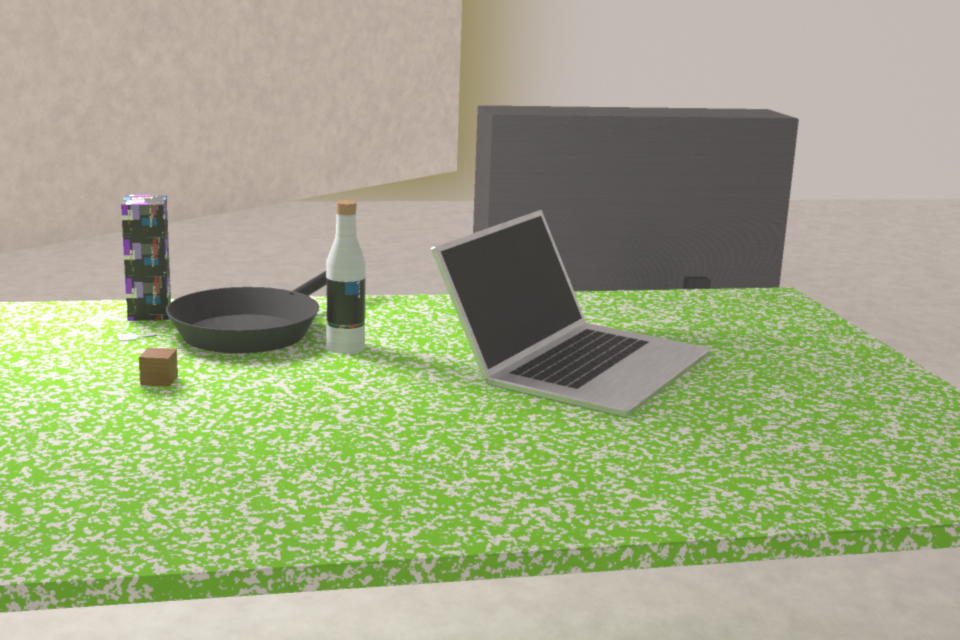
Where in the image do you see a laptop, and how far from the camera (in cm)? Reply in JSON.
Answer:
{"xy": [549, 325], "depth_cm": 189.1}

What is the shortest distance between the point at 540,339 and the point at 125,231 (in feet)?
2.249

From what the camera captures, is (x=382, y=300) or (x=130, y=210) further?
(x=382, y=300)

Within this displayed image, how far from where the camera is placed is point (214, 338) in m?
1.789

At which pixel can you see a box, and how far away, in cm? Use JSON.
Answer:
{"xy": [146, 257], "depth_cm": 191.6}

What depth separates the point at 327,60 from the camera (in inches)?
253.49

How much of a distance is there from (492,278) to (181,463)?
0.583m

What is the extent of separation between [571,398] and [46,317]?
0.895 m

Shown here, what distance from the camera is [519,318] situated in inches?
71.93

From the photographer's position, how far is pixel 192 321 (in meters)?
1.927

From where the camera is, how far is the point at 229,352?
5.929 ft

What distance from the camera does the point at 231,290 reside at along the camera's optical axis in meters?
1.989

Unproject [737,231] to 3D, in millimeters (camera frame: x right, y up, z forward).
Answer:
(730, 251, 3362)

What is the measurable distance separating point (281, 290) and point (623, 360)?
1.942 feet

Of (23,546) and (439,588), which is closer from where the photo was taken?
(23,546)

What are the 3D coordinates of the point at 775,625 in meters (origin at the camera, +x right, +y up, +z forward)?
(0.623, -0.644, 2.499)

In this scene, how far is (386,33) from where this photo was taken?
675.3 cm

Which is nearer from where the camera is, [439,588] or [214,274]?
[439,588]

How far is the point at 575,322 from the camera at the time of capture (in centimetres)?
196.0
